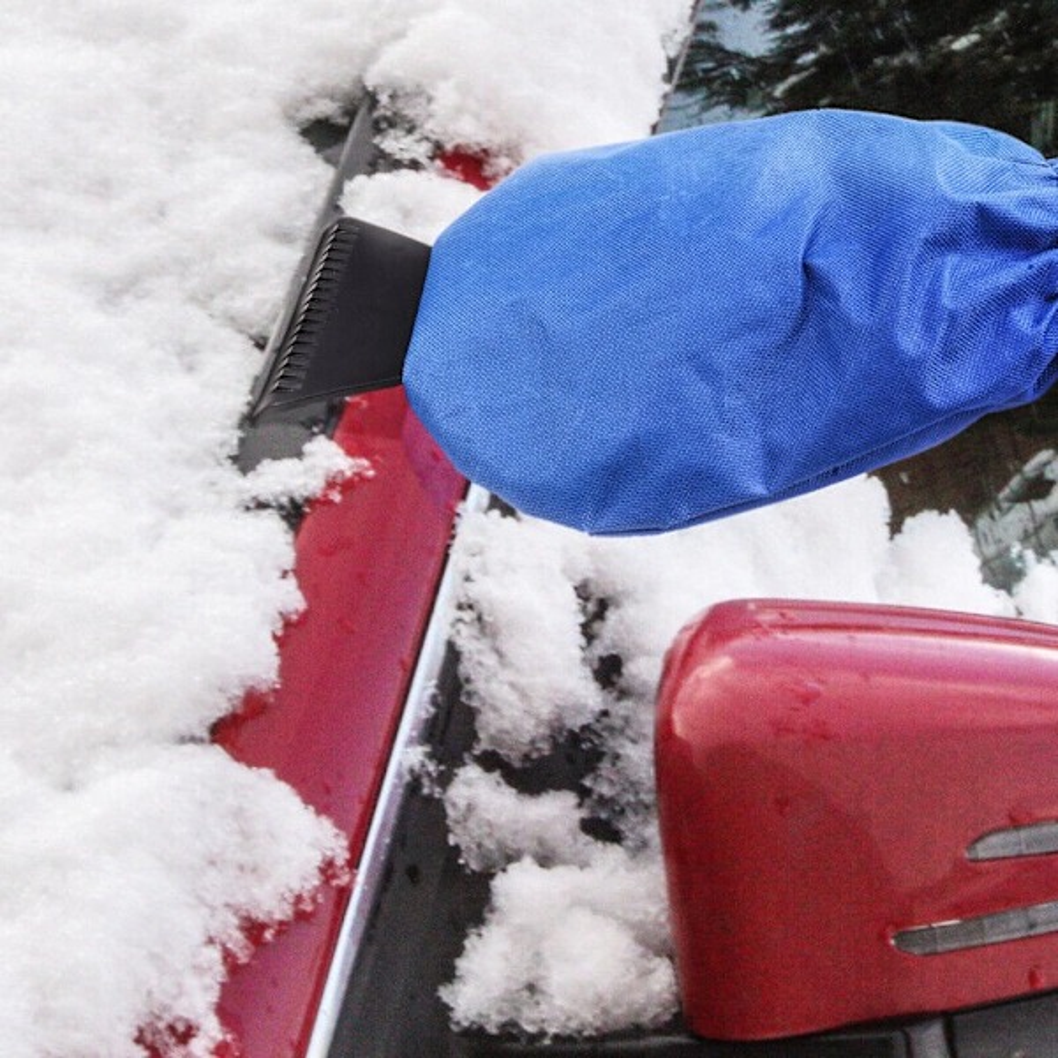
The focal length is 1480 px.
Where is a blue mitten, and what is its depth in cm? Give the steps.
Position in the image: (737, 312)
Edges: (404, 381), (1055, 244)
Apparent size = √((1055 − 404)² + (381 − 244)²) = 665 px
Actual size ≈ 23.0 cm
Depth = focal length × actual size / apparent size = 1480 × 23.0 / 665 = 51.2 cm
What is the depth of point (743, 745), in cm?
49.3
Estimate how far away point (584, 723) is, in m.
0.629
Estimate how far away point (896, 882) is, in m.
0.491
